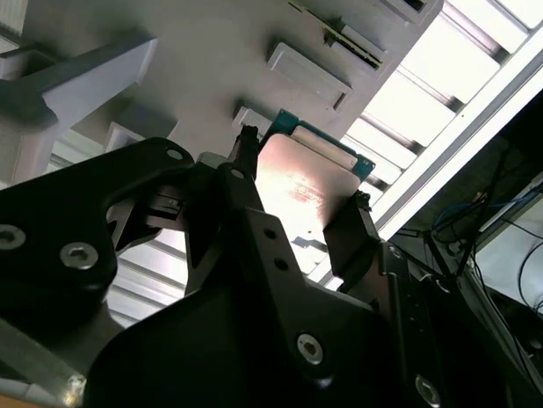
<question>closer one? the cpu seen at (307, 176) / point (149, 267)</question>
<answer>cpu seen at (307, 176)</answer>
<question>closer one? point (318, 59) / point (135, 316)</question>
<answer>point (318, 59)</answer>
<question>closer one? point (184, 128) / point (306, 350)</question>
<answer>point (306, 350)</answer>
<question>What's the 3D distance the cpu seen at (307, 176) to point (135, 316) (inches)?</question>
<answer>12.8</answer>
